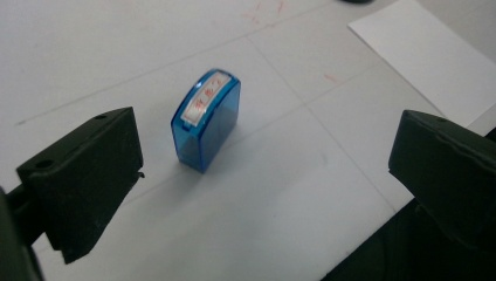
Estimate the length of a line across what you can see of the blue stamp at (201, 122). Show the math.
Actual size ~ 6.6 cm
Endpoints: (178, 159), (233, 75)
Size in pixels = sqrt((233 - 178)**2 + (159 - 75)**2) = 100 px
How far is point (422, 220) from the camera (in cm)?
18.4
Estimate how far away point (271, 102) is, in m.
0.211
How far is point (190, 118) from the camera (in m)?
0.134
